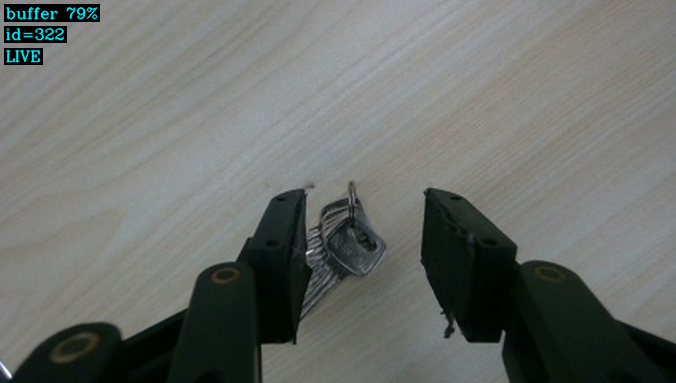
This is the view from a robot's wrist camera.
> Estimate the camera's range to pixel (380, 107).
roughly 151 mm
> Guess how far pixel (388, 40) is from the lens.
roughly 151 mm
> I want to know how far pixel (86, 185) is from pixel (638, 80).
roughly 248 mm
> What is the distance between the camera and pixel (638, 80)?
roughly 151 mm
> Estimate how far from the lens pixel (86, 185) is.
roughly 152 mm
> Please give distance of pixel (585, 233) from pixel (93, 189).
roughly 219 mm
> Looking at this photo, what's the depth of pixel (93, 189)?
roughly 152 mm
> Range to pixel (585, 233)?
roughly 152 mm
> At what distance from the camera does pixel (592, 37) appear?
roughly 151 mm
